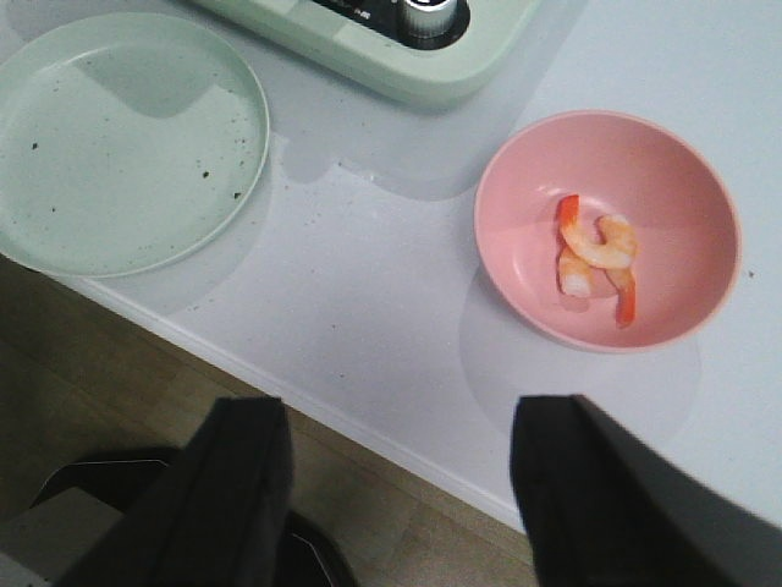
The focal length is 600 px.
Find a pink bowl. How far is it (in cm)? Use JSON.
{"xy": [628, 168], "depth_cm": 34.8}
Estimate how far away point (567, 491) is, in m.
0.09
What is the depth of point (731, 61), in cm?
41.8
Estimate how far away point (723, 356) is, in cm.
34.6
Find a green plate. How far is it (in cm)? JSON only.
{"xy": [135, 115], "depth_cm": 38.9}
